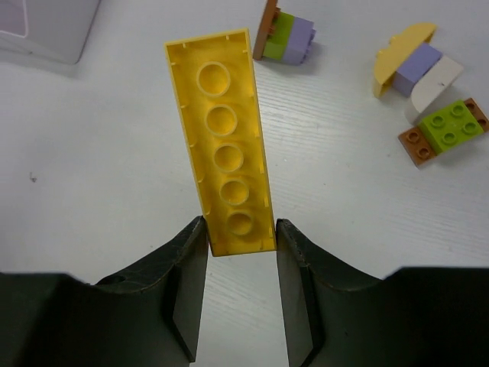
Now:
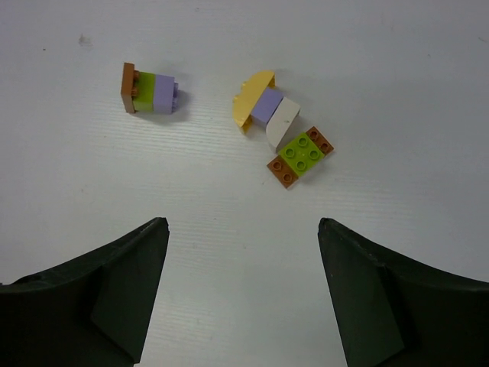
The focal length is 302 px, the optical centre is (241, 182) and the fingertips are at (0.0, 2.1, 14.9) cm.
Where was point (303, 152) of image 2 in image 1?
[456, 122]
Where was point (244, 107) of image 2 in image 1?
[390, 63]
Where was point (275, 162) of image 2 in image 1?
[412, 132]
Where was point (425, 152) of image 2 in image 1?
out of view
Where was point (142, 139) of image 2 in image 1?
[262, 88]
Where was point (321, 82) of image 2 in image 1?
out of view
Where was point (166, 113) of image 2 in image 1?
[293, 64]
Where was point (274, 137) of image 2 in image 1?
[420, 101]
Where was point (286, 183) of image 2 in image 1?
[420, 159]
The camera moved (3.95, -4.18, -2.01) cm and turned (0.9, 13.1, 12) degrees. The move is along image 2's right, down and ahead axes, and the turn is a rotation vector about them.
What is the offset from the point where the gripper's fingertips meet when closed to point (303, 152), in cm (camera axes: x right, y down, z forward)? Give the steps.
In image 1: (456, 122)
Lens distortion: small
With the camera's turn undone = (456, 122) rotated by (-0.9, -13.1, -12) degrees = (351, 102)
Disparity in y = 102 - 152 = -50 px
Pixels from centre = 102 - 182 = -80 px
Depth = (focal length * move down - pixels from centre * move ahead) / disparity = (302 * (-4.18) - (-80) * (-2.01)) / (-50) = (-1262.36 - 160.8) / (-50) = -1423.16 / (-50) = 28.5 cm
Right of the camera = (x - centre x) * depth / focal length = (303 - 241) * 28.5 / 302 = 5.9 cm
Down from the camera = (y - centre y) * depth / focal length = (152 - 182) * 28.5 / 302 = -2.8 cm
Offset = (right, down, depth) - fingertips = (5.9, -2.8, 28.5) - (0.0, 2.1, 14.9) = (5.9, -4.9, 13.6) cm
Between the fingers? no
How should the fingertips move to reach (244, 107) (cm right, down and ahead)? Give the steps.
In image 1: (390, 63)
Lens distortion: small
With the camera's turn undone = (390, 63) rotated by (-0.9, -13.1, -12) degrees = (287, 57)
Disparity in y = 57 - 107 = -50 px
Pixels from centre = 57 - 182 = -125 px
Depth = (focal length * move down - pixels from centre * move ahead) / disparity = (302 * (-4.18) - (-125) * (-2.01)) / (-50) = (-1262.36 - 251.25) / (-50) = -1513.61 / (-50) = 30.3 cm
Right of the camera = (x - centre x) * depth / focal length = (244 - 241) * 30.3 / 302 = 0.3 cm
Down from the camera = (y - centre y) * depth / focal length = (107 - 182) * 30.3 / 302 = -7.5 cm
Offset = (right, down, depth) - fingertips = (0.3, -7.5, 30.3) - (0.0, 2.1, 14.9) = (0.3, -9.6, 15.4) cm
Between the fingers? no
